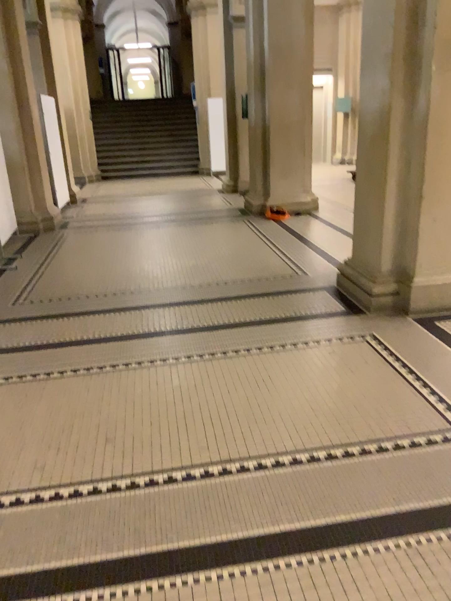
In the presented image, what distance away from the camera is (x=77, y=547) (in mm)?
1826

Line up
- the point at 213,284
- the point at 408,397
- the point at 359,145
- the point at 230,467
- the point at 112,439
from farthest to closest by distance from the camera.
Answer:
the point at 213,284
the point at 359,145
the point at 408,397
the point at 112,439
the point at 230,467

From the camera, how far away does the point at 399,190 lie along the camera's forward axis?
11.7ft

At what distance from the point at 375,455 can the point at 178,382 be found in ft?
3.97

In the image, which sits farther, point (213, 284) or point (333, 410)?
point (213, 284)

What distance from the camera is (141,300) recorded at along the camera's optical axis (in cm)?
441

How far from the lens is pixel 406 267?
369 cm

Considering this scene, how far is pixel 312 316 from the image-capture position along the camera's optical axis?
3846mm

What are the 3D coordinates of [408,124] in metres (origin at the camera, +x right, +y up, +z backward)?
(1.25, 1.15, -3.40)

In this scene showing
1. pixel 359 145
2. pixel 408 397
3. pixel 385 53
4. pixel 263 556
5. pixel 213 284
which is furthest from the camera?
pixel 213 284

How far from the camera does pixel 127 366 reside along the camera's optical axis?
10.5ft

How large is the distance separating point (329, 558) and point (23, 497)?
4.09 feet

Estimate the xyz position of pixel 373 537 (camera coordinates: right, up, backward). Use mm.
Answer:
(540, -883, -1815)

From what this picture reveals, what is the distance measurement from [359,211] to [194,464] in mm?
2483

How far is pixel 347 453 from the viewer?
7.45ft

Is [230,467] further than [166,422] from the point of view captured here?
No

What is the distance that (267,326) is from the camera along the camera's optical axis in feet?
12.2

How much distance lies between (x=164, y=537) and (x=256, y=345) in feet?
5.62

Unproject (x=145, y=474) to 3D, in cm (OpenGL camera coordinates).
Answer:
(-35, -79, -220)

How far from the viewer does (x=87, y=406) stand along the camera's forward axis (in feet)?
9.07

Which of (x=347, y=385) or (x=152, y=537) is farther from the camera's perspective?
(x=347, y=385)

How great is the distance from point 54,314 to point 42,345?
60 cm

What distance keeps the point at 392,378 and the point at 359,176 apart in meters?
1.68
